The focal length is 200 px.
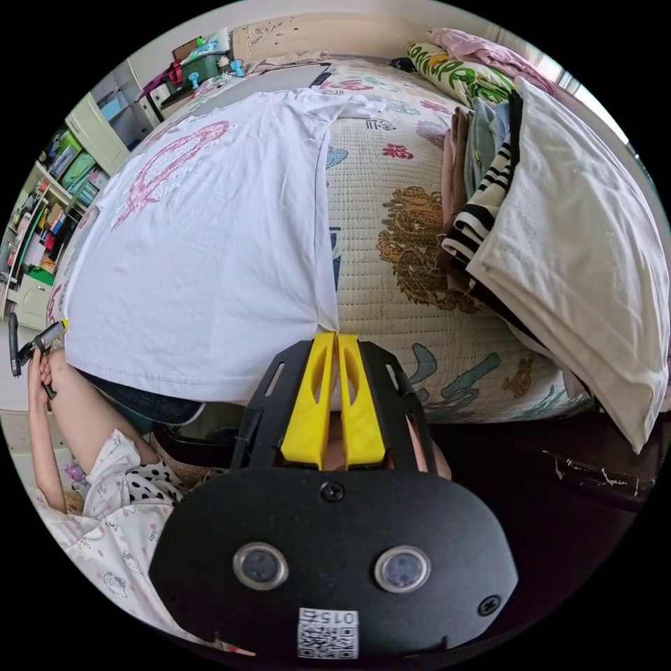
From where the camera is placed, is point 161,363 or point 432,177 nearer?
point 161,363

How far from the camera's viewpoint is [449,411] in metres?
0.27

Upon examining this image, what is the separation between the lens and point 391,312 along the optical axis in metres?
0.23

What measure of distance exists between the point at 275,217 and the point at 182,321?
0.19 m

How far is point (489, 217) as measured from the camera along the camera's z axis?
4.80 inches

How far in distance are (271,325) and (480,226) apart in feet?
0.79

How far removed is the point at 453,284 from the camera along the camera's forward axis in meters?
0.24

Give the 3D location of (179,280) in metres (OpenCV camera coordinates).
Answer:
(-0.226, -0.090, 0.217)

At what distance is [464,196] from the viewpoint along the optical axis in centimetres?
20.0

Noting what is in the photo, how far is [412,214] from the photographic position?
0.25 metres

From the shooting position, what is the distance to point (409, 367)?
0.23m

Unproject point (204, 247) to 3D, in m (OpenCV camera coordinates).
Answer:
(-0.190, -0.137, 0.222)

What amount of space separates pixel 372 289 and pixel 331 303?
53 mm

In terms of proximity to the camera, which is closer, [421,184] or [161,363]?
[161,363]

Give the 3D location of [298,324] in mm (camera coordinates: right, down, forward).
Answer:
(-47, -23, 229)

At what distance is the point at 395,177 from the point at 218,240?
305mm

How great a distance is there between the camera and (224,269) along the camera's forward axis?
22.0 centimetres

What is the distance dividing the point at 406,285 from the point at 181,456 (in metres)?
0.68

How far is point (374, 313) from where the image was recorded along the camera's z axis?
23.2 cm

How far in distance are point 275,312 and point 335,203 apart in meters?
0.19
